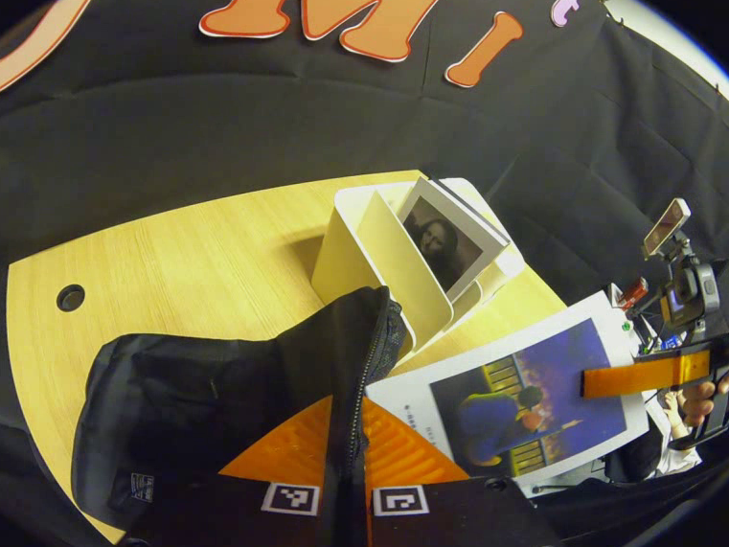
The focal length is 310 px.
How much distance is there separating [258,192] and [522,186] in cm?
107.6

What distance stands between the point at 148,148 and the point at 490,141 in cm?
108.8

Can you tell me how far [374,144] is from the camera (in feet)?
2.316

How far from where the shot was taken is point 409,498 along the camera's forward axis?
0.060 m

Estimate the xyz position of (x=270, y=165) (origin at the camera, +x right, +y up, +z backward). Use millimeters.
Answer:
(-192, 259, -582)

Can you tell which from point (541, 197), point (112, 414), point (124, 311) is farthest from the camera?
point (541, 197)

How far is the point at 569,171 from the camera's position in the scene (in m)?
0.987

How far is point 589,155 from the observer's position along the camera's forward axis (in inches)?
35.28

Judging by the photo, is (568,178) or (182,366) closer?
(182,366)

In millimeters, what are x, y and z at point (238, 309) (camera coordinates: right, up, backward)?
(-199, -64, -450)

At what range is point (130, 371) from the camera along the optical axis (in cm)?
27.4

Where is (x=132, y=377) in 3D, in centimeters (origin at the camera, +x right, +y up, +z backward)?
(-27.7, -14.1, -27.0)

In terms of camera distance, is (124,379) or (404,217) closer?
(124,379)

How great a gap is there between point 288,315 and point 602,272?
4.316ft

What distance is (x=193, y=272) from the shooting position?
1.514 feet

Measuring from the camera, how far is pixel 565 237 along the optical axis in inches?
43.62

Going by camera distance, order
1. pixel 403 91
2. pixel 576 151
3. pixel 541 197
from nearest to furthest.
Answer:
1. pixel 403 91
2. pixel 576 151
3. pixel 541 197

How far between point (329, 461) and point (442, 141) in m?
0.960

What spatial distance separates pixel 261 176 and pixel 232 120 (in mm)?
192

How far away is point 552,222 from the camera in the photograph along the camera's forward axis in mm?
1124

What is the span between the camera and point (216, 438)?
0.869ft

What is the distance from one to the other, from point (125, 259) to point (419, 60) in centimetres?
71.4

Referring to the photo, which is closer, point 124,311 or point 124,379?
point 124,379
